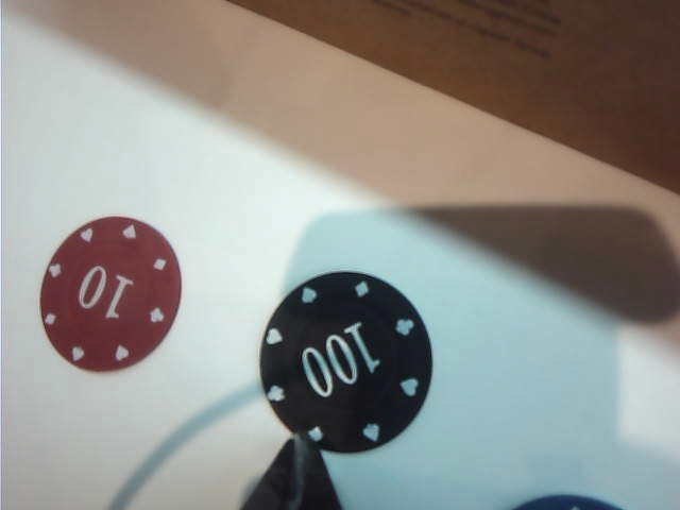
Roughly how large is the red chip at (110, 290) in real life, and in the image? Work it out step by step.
Actual size ~ 3.9 cm
Endpoints: (110, 217), (110, 371)
Apparent size = 371 - 217 = 154 px
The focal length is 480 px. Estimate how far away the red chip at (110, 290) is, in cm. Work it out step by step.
Distance = focal length * actual size / apparent size = 480 * 3.9 / 154 = 12.2 cm
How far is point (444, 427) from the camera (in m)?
0.101
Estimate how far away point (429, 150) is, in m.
0.111
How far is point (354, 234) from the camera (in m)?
0.111
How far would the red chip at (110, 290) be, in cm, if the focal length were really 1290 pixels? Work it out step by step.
Distance = focal length * actual size / apparent size = 1290 * 3.9 / 154 = 32.7 cm
